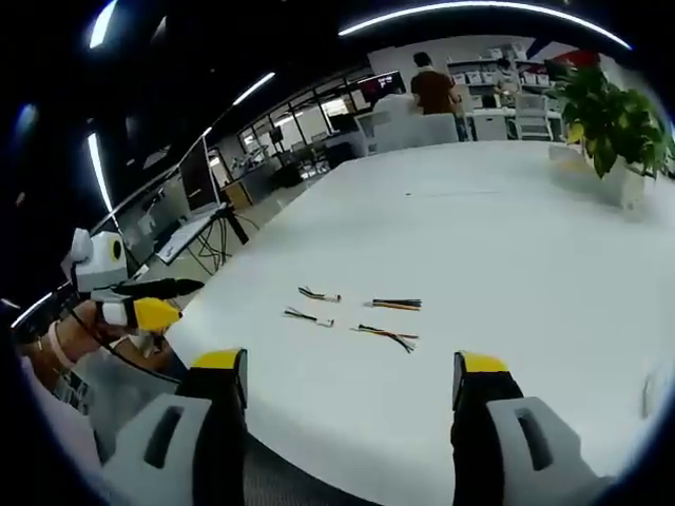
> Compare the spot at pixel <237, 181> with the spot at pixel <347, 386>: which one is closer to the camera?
the spot at pixel <347, 386>
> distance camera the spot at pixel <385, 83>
2.97 m
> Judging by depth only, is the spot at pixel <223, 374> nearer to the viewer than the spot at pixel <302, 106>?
yes
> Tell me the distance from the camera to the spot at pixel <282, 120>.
4.56 m
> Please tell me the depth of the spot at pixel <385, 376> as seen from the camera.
0.21 m
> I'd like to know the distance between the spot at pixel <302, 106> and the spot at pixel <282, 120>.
0.61 m
